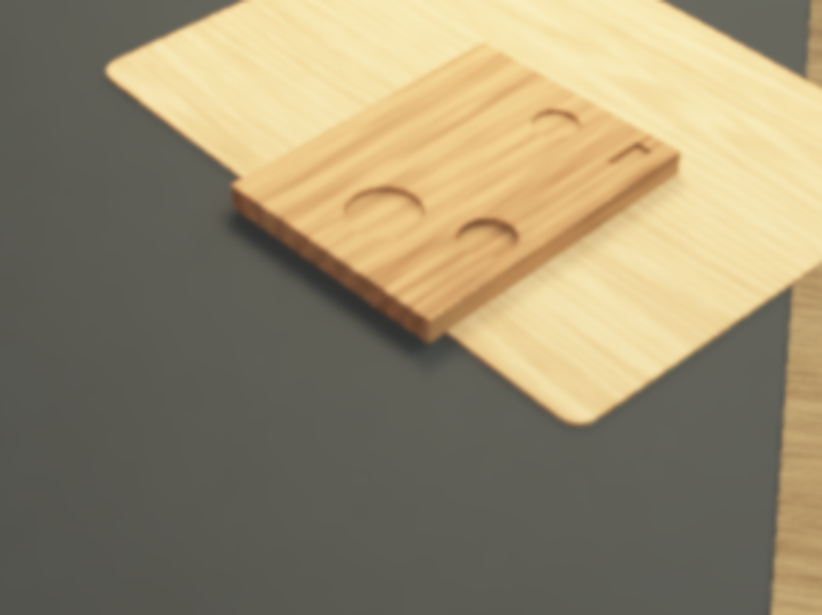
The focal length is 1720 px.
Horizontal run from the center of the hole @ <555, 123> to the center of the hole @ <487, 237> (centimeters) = 9 cm
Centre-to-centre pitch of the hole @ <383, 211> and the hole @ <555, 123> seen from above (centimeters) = 11 cm
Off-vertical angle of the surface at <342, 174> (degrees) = 90°
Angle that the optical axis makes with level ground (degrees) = 42°
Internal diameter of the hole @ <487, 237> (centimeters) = 3 cm
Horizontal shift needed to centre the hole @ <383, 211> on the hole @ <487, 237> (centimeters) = 5 cm
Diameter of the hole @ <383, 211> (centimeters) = 4 cm
